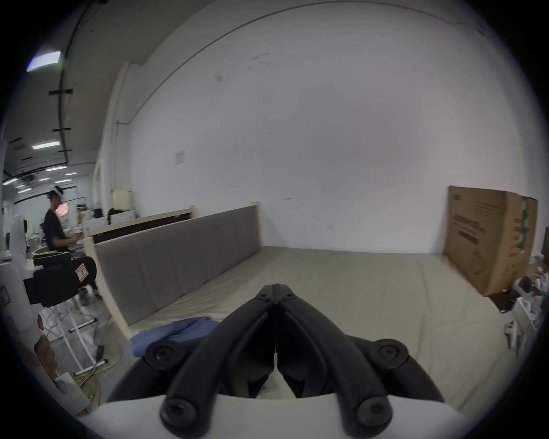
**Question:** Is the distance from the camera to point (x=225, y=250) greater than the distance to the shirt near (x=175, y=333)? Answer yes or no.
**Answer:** yes

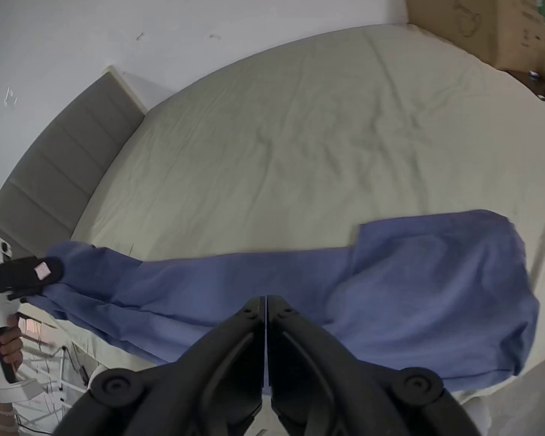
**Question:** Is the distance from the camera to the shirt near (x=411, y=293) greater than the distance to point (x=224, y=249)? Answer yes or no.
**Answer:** no

